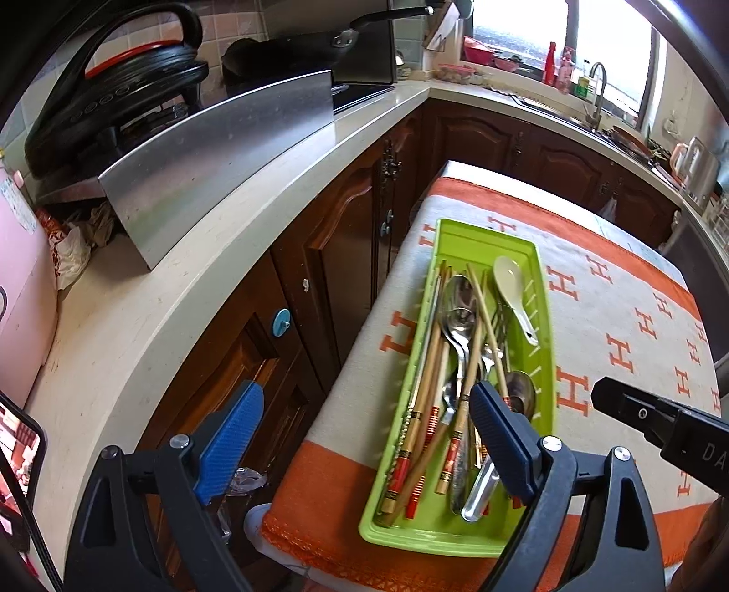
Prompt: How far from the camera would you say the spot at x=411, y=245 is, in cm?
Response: The camera is 32.6 cm from the spot at x=411, y=245.

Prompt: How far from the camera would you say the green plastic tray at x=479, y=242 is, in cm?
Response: The camera is 28.9 cm from the green plastic tray at x=479, y=242.

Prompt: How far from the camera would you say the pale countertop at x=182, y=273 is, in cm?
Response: The camera is 17.0 cm from the pale countertop at x=182, y=273.

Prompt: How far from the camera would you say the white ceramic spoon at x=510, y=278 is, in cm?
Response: The camera is 27.3 cm from the white ceramic spoon at x=510, y=278.

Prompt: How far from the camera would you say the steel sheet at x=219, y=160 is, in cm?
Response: The camera is 20.3 cm from the steel sheet at x=219, y=160.

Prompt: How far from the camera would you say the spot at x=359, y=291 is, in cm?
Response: The camera is 66.8 cm from the spot at x=359, y=291.

